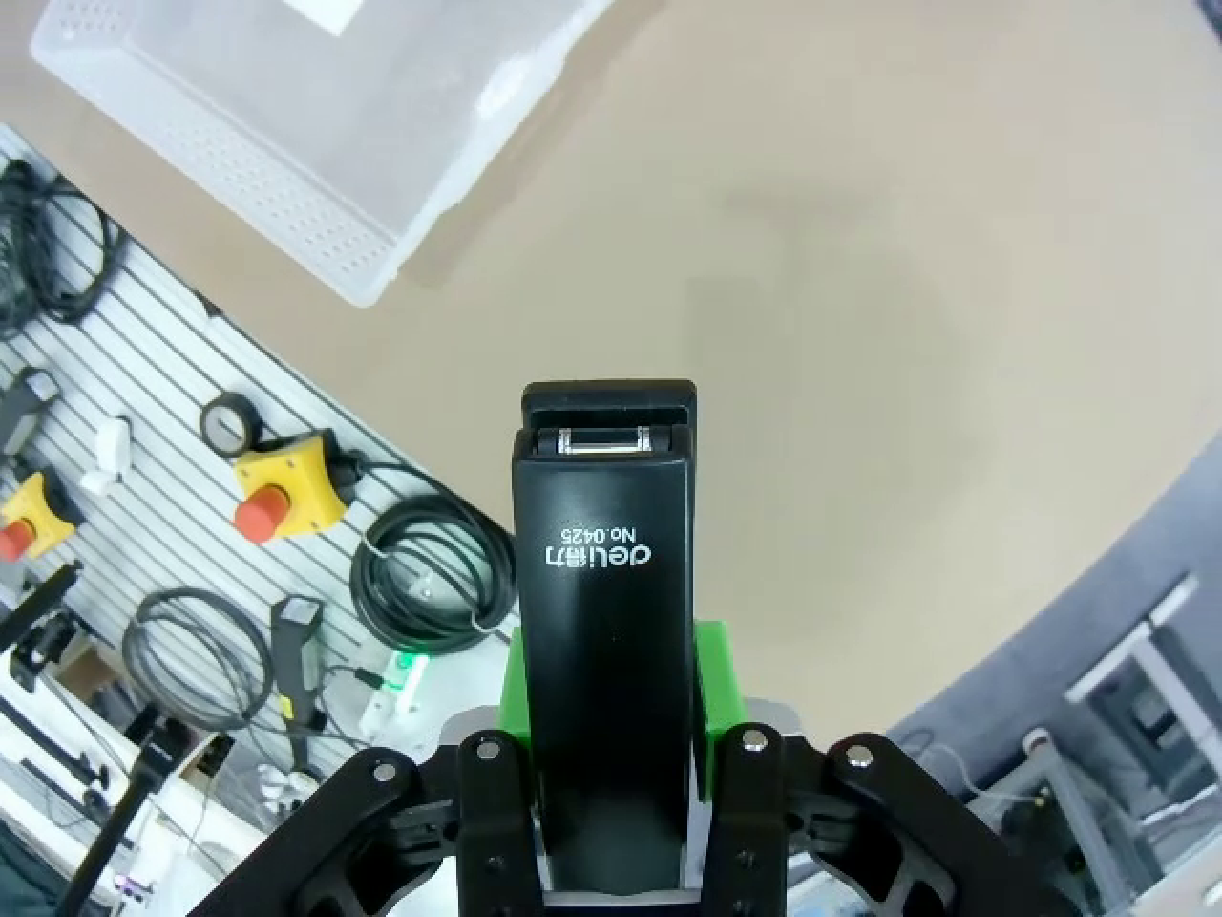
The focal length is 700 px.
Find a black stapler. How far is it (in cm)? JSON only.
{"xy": [606, 652], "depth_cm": 10.1}
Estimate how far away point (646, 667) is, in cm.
10.2
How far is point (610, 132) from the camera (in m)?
0.336
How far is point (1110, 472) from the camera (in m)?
0.406
